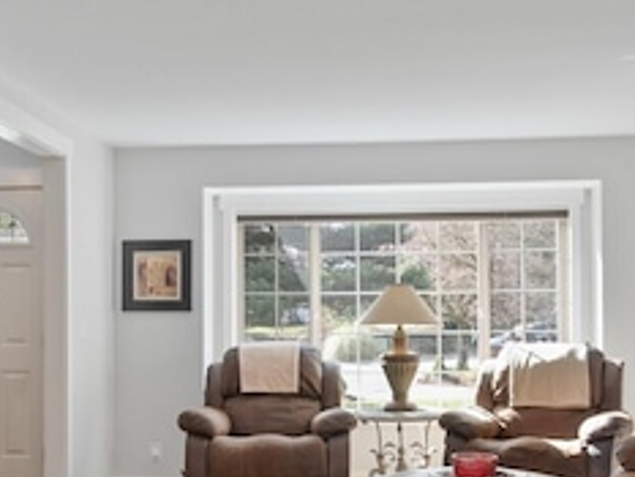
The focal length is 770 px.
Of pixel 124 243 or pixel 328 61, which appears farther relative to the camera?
pixel 124 243

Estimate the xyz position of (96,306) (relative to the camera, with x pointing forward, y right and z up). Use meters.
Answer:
(5.14, -1.46, -0.48)

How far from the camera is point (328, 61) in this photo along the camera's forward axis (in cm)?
383

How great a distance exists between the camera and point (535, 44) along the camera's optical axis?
3.60 m

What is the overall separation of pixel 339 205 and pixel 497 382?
1.79 meters

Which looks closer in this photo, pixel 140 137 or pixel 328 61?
pixel 328 61

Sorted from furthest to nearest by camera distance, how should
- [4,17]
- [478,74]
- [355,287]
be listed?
1. [355,287]
2. [478,74]
3. [4,17]

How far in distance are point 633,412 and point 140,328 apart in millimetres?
3425

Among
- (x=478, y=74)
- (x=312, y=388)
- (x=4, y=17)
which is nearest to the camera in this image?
(x=4, y=17)

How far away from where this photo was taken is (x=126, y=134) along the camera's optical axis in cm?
523

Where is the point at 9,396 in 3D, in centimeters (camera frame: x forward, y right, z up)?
(515, -207, -108)

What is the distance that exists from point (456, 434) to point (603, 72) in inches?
80.8

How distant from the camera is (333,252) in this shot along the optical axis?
5658 mm

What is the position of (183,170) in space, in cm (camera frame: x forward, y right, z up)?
(554, -93, 44)

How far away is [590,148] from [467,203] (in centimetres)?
89

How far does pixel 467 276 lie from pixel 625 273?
106 centimetres

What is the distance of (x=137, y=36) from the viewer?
3.53m

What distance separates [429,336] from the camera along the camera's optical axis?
5482 mm

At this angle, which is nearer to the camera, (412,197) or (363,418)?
(363,418)

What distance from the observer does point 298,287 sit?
18.6 ft

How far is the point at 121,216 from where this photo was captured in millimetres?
5546

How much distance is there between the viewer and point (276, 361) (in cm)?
481

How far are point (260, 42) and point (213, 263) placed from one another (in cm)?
235
